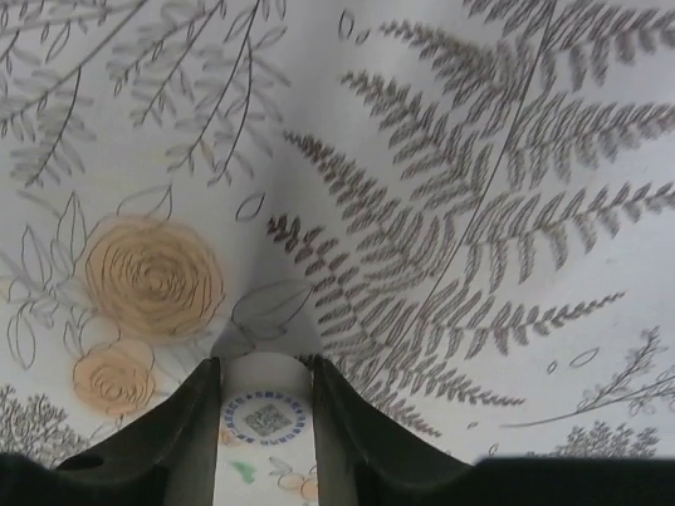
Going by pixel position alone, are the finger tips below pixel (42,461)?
no

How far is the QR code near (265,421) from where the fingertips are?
1.5 cm

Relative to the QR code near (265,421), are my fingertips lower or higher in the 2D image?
higher

